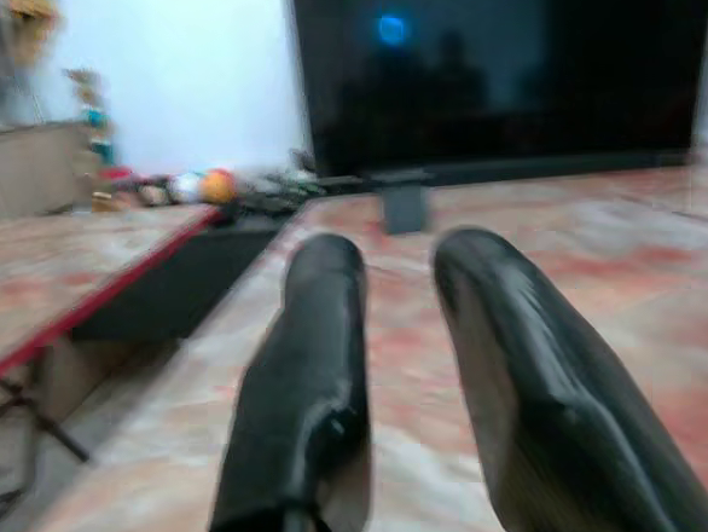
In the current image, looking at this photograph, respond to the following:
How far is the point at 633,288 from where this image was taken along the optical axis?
45.6cm

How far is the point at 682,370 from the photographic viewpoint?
1.101 ft

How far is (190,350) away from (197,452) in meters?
0.135

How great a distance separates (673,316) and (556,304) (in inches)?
16.04

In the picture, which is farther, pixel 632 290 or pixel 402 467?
pixel 632 290

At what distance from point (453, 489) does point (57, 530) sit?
0.705 ft

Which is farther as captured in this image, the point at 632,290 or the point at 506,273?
the point at 632,290

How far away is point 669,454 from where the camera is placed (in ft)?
0.205

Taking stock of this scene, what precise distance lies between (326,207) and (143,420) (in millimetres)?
595

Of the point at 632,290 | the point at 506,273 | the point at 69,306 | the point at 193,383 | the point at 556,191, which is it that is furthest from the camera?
the point at 556,191

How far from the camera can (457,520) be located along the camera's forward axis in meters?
0.242

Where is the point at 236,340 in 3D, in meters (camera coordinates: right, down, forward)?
(-0.105, 0.066, 0.431)

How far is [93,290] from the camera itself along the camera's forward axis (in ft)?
2.006

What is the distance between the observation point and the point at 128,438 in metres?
0.321

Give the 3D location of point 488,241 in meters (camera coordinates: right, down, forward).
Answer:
(0.024, -0.004, 0.088)

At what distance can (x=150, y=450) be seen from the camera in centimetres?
30.9

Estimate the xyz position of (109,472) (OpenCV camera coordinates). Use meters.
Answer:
(-0.151, 0.127, 0.294)

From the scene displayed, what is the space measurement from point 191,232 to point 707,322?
2.528 ft

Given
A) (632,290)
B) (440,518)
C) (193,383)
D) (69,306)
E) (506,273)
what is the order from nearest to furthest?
1. (506,273)
2. (440,518)
3. (193,383)
4. (632,290)
5. (69,306)

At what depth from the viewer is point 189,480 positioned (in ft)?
0.929

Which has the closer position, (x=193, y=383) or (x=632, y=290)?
(x=193, y=383)

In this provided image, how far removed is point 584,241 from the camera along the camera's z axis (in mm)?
582

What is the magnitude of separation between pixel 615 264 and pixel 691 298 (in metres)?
0.091
